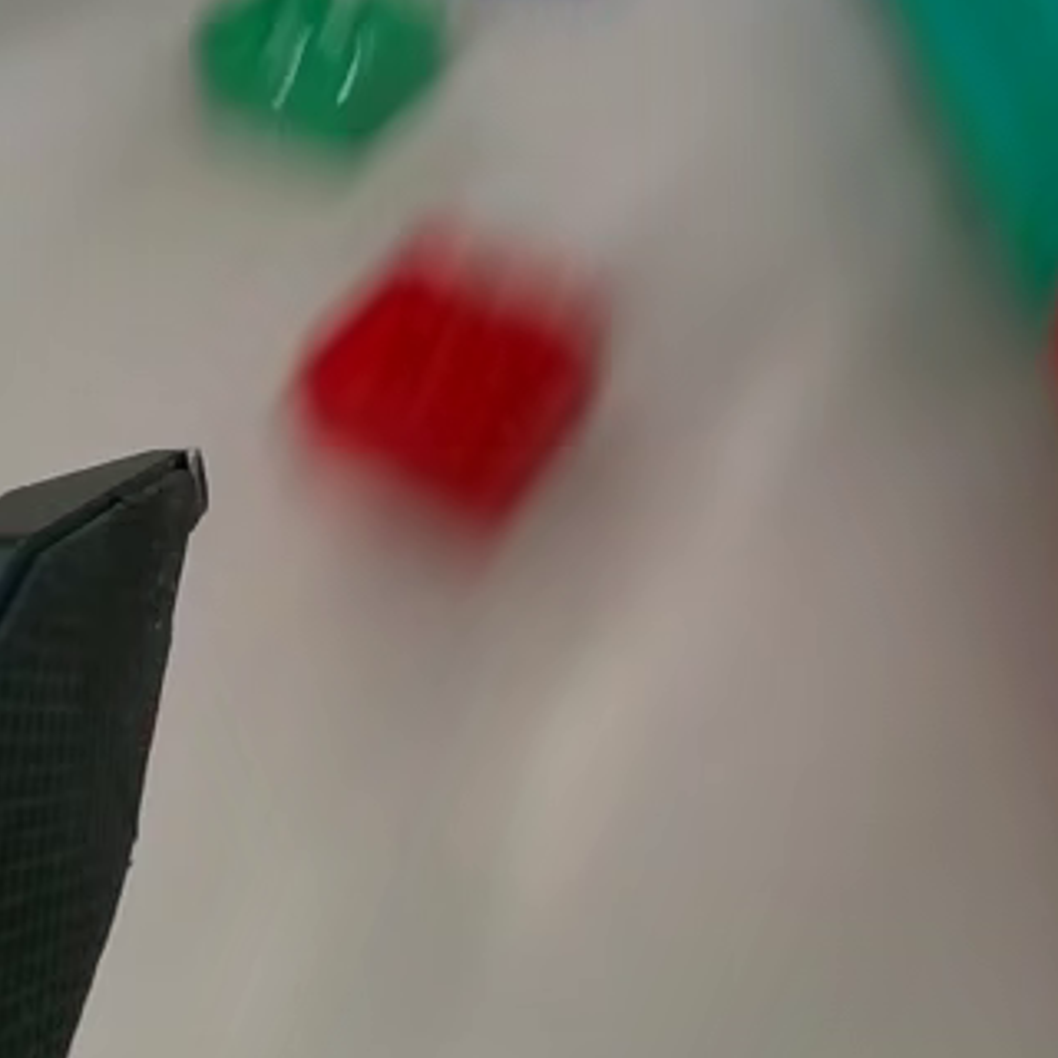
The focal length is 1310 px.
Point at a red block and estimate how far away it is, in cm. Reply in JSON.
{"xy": [454, 378], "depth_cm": 17.3}
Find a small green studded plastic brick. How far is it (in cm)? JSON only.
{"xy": [322, 47], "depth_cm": 22.1}
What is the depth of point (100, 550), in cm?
8.2
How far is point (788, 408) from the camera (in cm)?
19.3
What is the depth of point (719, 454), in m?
0.188
